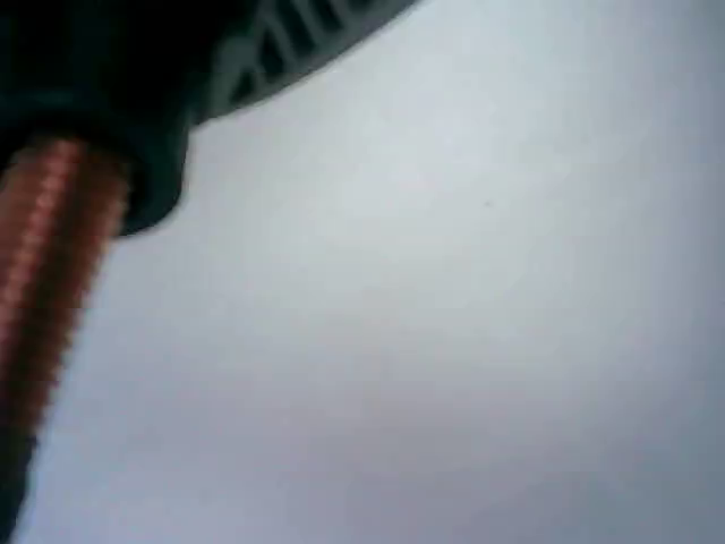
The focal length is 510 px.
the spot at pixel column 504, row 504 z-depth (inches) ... 8.9
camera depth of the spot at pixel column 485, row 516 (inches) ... 8.7
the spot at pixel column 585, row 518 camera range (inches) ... 8.8
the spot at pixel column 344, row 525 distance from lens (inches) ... 8.6
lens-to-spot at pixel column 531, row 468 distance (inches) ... 9.3
